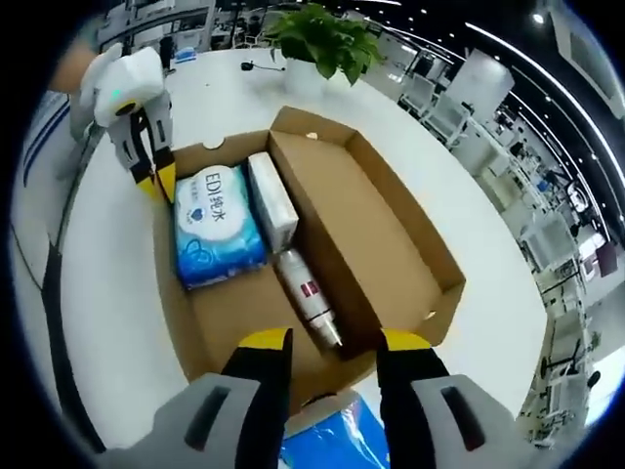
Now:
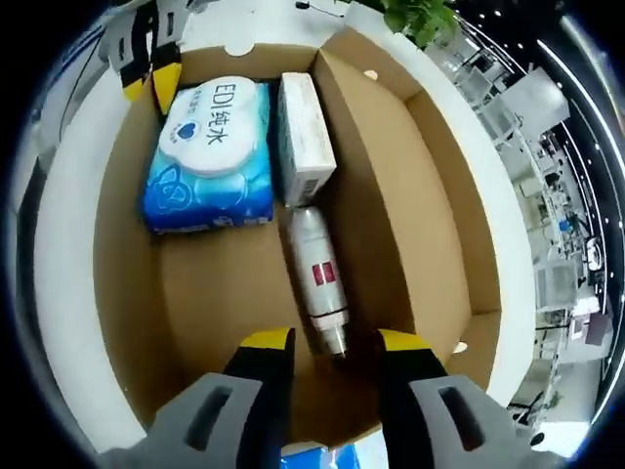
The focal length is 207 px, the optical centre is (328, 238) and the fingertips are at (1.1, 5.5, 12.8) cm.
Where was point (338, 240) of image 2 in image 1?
[313, 266]
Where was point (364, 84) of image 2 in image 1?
[307, 147]
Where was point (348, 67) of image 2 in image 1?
[292, 137]
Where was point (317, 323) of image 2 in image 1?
[314, 324]
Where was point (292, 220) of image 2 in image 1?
[280, 260]
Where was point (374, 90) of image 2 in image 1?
[316, 148]
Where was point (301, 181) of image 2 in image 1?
[279, 233]
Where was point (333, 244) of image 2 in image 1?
[311, 269]
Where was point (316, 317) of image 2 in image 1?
[311, 319]
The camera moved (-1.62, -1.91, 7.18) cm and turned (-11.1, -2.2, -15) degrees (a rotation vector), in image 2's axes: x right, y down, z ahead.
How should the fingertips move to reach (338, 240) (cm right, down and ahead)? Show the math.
Match in image 1: (313, 266)
Lens distortion: small
With the camera's turn undone = (313, 266) rotated by (11.1, 2.2, 15) degrees = (320, 222)
Disparity in x = 320 − 338 = -18 px
Pixels from centre = 320 − 328 = -8 px
Depth = (focal length × move right − pixels from centre × move ahead) / disparity = (207 × (-1.62) − (-8) × 7.18) / (-18) = (-335.34 − (-57.44)) / (-18) = -277.9 / (-18) = 15.4 cm
Right of the camera = (x − centre x) × depth / focal length = (338 − 328) × 15.4 / 207 = 0.7 cm
Down from the camera = (y − centre y) × depth / focal length = (240 − 238) × 15.4 / 207 = 0.1 cm
From the fingertips = (right, down, depth) − fingertips = (0.7, 0.1, 15.4) − (1.1, 5.5, 12.8) = (-0.4, -5.4, 2.6) cm
Is that point where the fingertips would close? no
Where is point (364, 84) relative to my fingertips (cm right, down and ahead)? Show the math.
Match in image 1: (307, 147)
Lens distortion: too large to triangulate
Depth ≈ 15.9 cm
Right of the camera ≈ 3.5 cm
Down from the camera ≈ -15.2 cm
From the fingertips = (right, down, depth) − fingertips = (3.5, -15.2, 15.9) − (1.1, 5.5, 12.8) = (2.4, -20.7, 3.1) cm
Is that point where the fingertips would close? no
